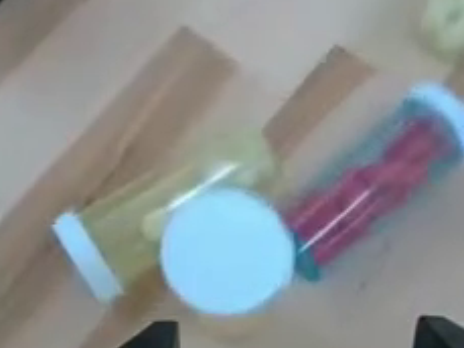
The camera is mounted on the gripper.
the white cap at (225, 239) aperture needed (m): 0.026
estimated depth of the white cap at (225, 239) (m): 0.133
